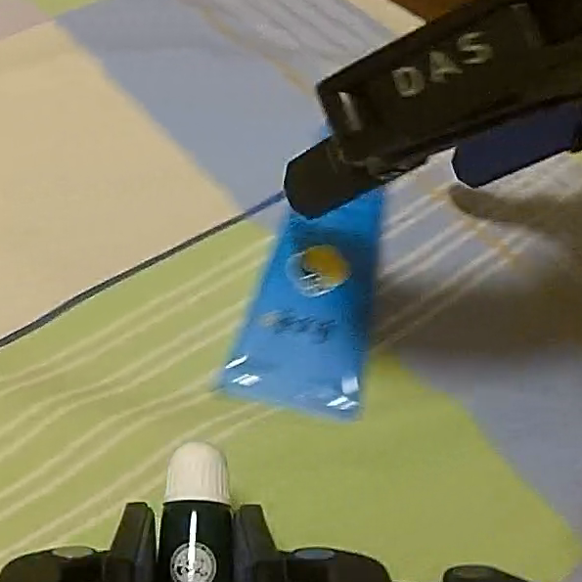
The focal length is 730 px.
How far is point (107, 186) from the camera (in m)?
0.281
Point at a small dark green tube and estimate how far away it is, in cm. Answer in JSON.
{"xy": [196, 581], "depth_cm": 13.1}
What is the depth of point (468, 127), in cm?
14.6
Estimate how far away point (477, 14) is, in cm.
12.4
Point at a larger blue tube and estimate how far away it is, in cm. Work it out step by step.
Location: (311, 317)
Edge pixels: (256, 289), (373, 306)
Size in pixels = √((373 − 256)² + (306 − 289)²) = 118 px
Actual size ≈ 3.9 cm
Depth = focal length × actual size / size in pixels = 730 × 3.9 / 118 = 24.1 cm
